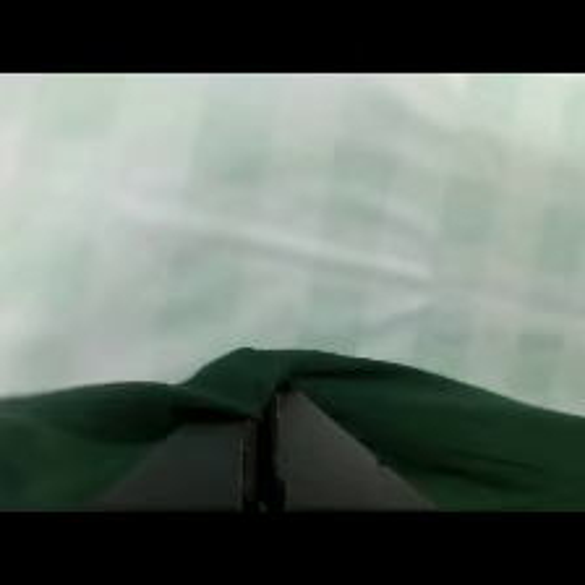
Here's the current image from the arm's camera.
| true distance the surface at (270,92) to the surface at (481,304) (inches) | 7.3 |
| true distance the surface at (395,338) to the surface at (306,332) (inches) | 2.3 |
| true distance the surface at (202,322) to the surface at (158,330) (inches) | 0.9 |
| further back: the surface at (270,92) or the surface at (481,304) | surface at (481,304) |
| farther target (the surface at (395,338), the surface at (158,330)) | surface at (395,338) |
| the surface at (528,155) depth estimate (inches) | 15.7 |
| the surface at (202,322) depth value (inches) | 13.0 |
